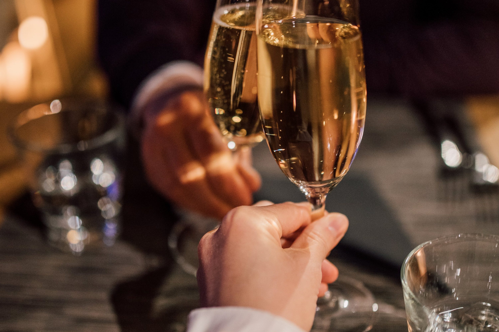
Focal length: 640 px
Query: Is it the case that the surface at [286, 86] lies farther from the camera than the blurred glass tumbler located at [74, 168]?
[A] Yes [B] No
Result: B
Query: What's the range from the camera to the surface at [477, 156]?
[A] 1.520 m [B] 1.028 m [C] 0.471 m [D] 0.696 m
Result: C
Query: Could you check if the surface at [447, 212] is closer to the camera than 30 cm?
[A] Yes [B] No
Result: B
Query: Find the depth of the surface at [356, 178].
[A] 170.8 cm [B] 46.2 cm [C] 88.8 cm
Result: B
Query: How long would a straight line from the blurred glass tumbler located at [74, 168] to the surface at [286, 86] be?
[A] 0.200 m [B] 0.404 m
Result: A
